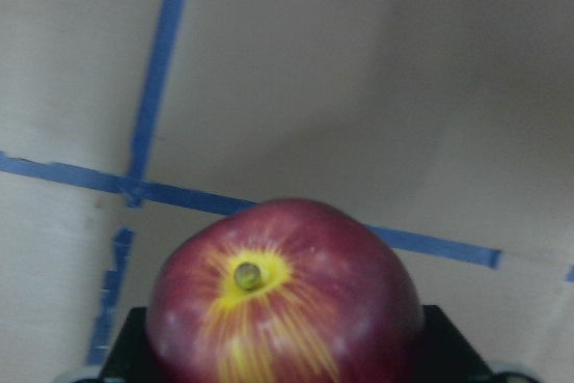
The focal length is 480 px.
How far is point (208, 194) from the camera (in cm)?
23.9
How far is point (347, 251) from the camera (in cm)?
13.6
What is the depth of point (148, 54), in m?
0.22
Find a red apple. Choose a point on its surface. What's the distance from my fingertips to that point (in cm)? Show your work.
Where the fingertips would meet: at (281, 322), depth ≈ 16.0 cm
Red apple: at (284, 300), depth ≈ 12.6 cm
Forward = object depth − fingertip depth = 12.6 − 16.0 = -3.4 cm
Right of the fingertips ≈ -0.2 cm
Down from the fingertips ≈ -1.8 cm
Straight-line distance = √(forward² + right² + down²) = √((-3.4)² + (-0.2)² + (-1.8)²) = 3.9 cm
